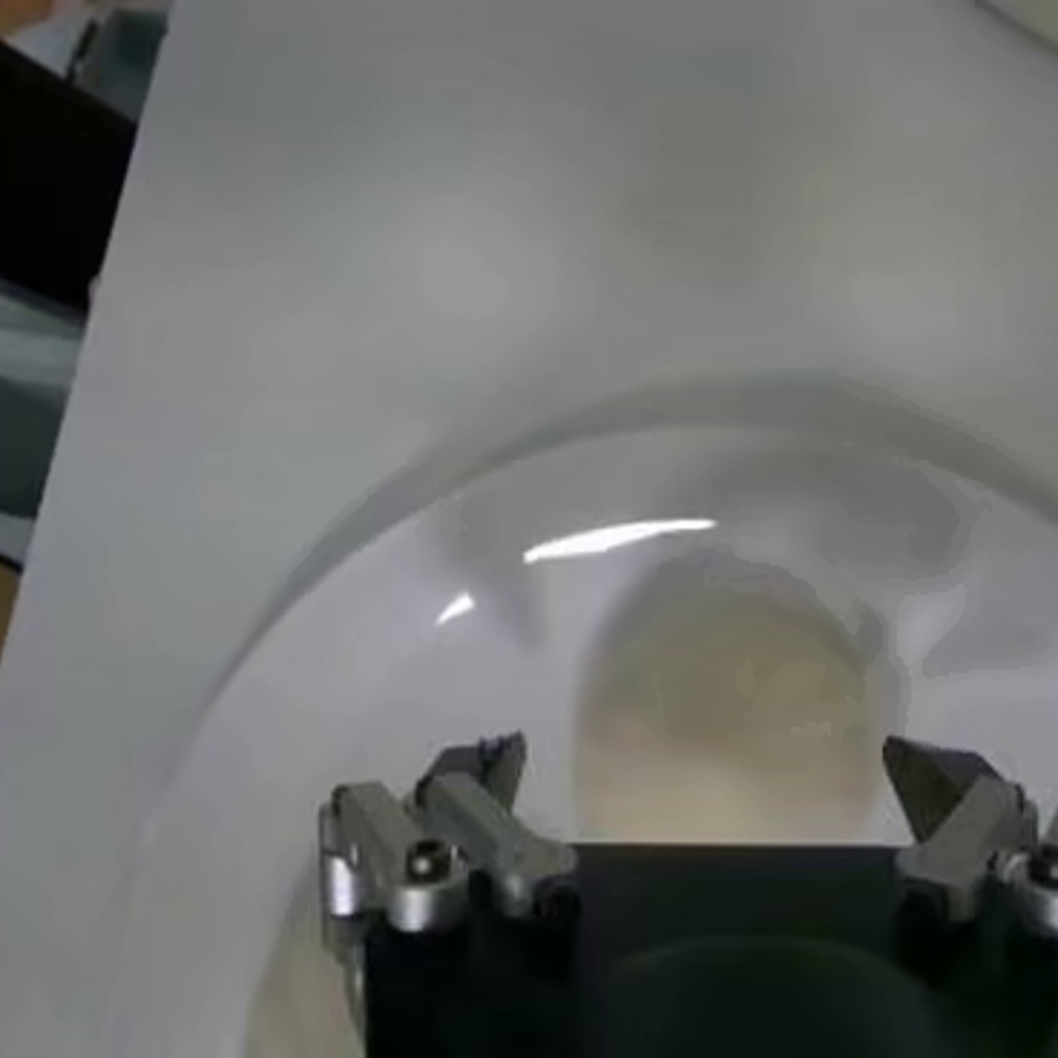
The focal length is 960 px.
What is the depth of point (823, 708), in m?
0.256
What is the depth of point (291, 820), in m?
0.261
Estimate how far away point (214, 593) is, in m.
0.287
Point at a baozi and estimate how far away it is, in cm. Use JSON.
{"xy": [740, 694], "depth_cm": 25.8}
